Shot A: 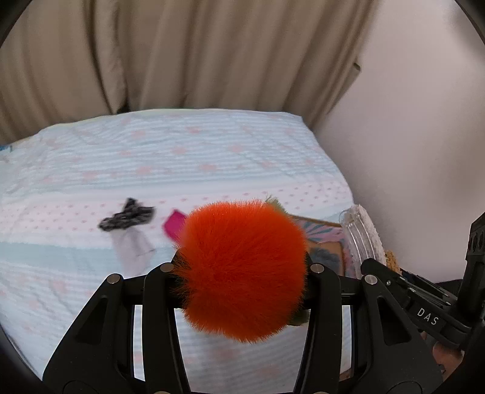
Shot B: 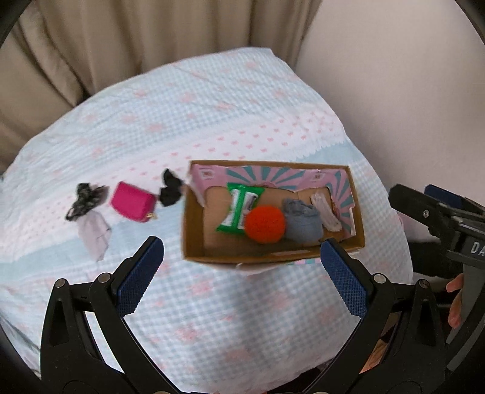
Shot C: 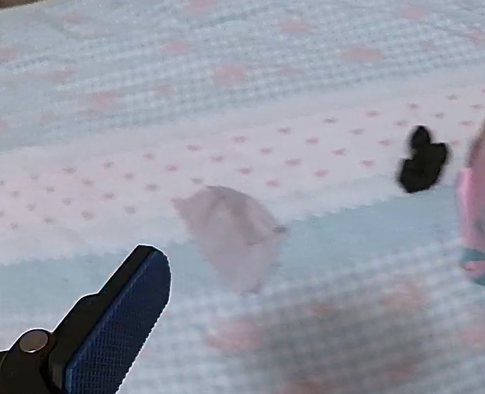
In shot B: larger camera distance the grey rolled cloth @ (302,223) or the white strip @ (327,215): white strip
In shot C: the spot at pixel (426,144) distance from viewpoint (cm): 48.4
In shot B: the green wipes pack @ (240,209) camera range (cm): 34.7
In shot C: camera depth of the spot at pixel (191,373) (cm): 42.5
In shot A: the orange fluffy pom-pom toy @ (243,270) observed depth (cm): 6.6
